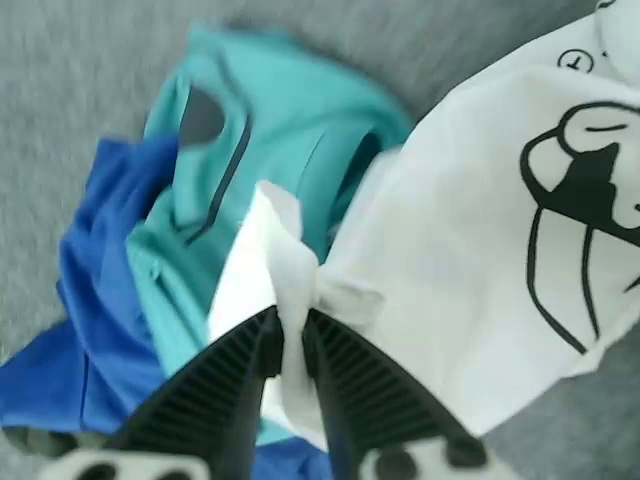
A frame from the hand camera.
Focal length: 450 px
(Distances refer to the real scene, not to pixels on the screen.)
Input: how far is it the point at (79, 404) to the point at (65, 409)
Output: 0.010 metres
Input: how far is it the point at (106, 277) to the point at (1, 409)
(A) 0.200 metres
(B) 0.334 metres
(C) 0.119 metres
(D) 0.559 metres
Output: C
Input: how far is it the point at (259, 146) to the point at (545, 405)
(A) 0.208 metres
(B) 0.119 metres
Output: A
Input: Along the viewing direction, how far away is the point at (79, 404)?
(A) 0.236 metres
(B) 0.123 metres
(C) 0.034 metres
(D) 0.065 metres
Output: A
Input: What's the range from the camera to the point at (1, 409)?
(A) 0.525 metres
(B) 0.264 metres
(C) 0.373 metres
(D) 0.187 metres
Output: B
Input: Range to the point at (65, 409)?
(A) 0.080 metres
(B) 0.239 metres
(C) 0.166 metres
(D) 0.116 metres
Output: B
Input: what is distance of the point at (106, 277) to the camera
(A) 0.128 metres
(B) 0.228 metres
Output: B
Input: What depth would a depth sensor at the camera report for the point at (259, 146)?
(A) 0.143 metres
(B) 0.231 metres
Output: B
